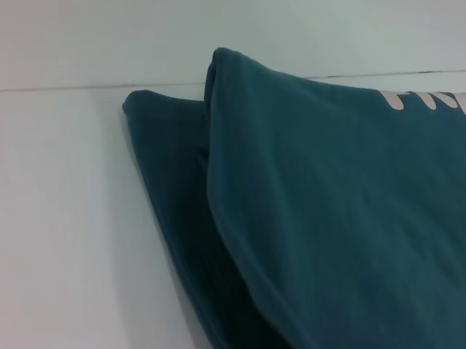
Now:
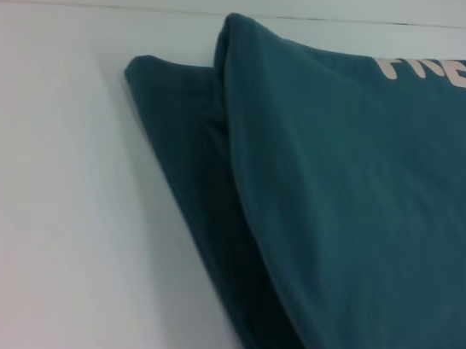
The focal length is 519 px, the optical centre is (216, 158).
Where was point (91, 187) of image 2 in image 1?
[102, 295]
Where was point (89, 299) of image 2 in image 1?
out of view
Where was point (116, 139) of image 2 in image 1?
[128, 235]
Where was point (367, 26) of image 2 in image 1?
[389, 78]
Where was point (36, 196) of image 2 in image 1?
[43, 312]
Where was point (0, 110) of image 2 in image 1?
[6, 214]
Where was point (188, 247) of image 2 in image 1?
out of view
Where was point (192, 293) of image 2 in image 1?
out of view
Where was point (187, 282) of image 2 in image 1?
out of view
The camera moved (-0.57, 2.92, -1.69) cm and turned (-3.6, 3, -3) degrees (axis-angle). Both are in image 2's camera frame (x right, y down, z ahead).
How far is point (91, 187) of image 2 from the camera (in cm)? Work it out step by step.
Match in image 1: (102, 295)
Lens distortion: small
Corrected for the turn = (102, 295) rotated by (3.6, -3, 3) degrees = (69, 255)
Shift in y = 255 - 187 = 68 px
Pixels from centre = 255 - 158 = 97 px
Depth = (focal length × move down - pixels from centre × move ahead) / shift = (519 × 2.92 - 97 × (-1.69)) / 68 = (1515.48 - (-163.93)) / 68 = 1679.41 / 68 = 24.7 cm
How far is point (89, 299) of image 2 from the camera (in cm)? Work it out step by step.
Match in image 1: out of view, so can't triangulate
Depth ≈ 21.0 cm
